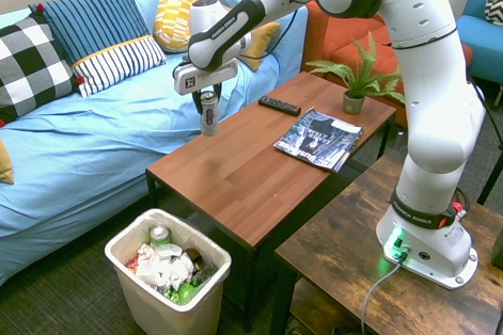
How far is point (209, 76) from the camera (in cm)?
122.0
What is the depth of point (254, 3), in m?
0.893
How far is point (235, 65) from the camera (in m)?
1.247
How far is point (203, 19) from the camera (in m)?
1.085
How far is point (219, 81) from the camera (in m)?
1.252
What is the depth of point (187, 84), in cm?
119.1
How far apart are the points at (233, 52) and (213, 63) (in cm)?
6.9
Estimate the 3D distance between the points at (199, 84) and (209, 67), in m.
0.193
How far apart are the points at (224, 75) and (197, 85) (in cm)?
9.4
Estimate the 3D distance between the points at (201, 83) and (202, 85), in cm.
0.9
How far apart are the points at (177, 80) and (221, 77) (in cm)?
14.0
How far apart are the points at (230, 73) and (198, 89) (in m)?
0.110
